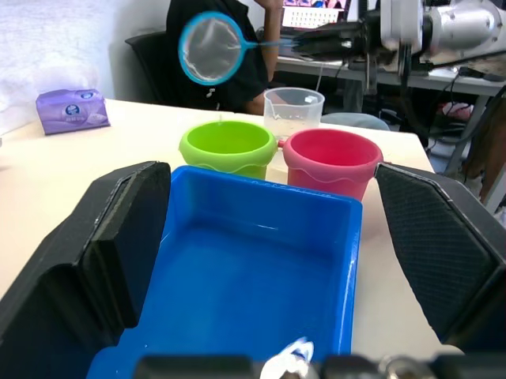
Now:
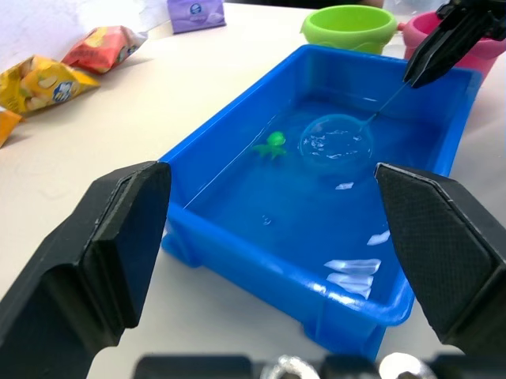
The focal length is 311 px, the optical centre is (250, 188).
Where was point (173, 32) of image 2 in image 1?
[44, 133]
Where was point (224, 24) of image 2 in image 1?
[107, 124]
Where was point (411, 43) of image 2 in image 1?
[292, 163]
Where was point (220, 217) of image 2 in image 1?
out of view
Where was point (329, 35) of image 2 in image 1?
[209, 157]
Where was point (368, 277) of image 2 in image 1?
out of view
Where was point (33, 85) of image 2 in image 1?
out of view
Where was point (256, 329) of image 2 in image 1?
out of view
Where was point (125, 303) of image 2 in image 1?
on the gripper
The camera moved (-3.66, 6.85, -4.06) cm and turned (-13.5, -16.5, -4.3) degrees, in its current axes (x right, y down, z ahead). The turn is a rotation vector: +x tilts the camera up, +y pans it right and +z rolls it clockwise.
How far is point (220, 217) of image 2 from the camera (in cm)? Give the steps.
In image 1: out of view, so can't triangulate
Depth by eye ~ 26.2 cm
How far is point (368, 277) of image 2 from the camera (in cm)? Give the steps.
In image 1: out of view, so can't triangulate
Depth by eye ~ 21.8 cm
